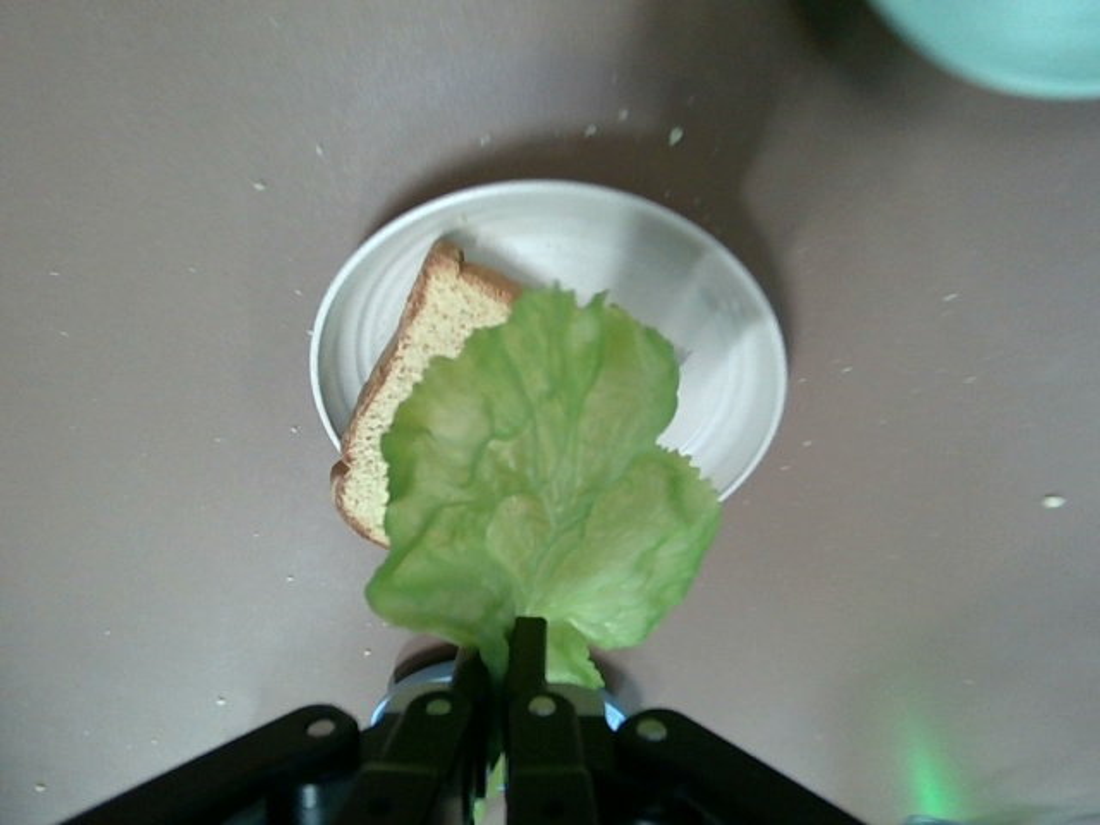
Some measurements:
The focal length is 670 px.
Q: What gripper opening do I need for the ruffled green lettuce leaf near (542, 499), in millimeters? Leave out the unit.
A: 85
